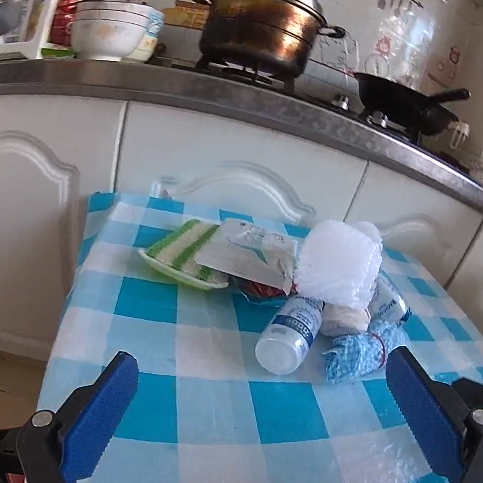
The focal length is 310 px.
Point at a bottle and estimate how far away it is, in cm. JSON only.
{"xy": [284, 345], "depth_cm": 22.8}
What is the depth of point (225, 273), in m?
0.29
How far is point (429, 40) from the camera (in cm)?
79.3
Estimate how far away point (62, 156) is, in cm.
38.5
